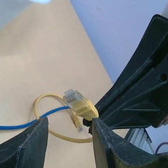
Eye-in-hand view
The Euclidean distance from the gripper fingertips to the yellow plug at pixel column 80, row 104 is 0.7 inches.
